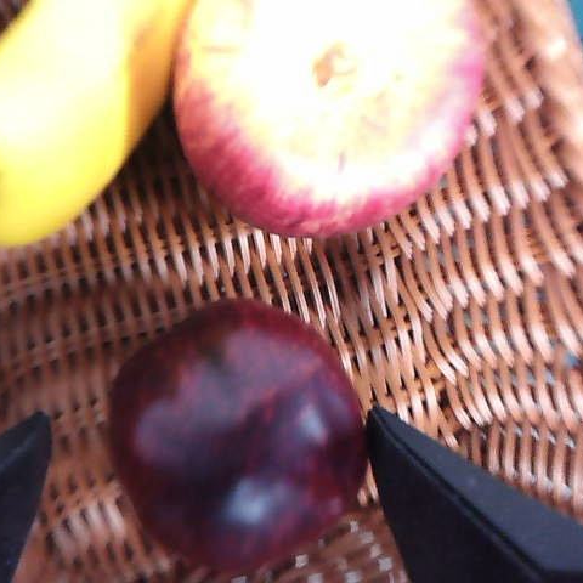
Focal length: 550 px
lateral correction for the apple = Right 0.024 metres
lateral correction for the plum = Right 0.004 metres
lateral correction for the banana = Left 0.038 metres
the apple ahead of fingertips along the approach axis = 0.015 metres
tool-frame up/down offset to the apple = Up 0.066 metres
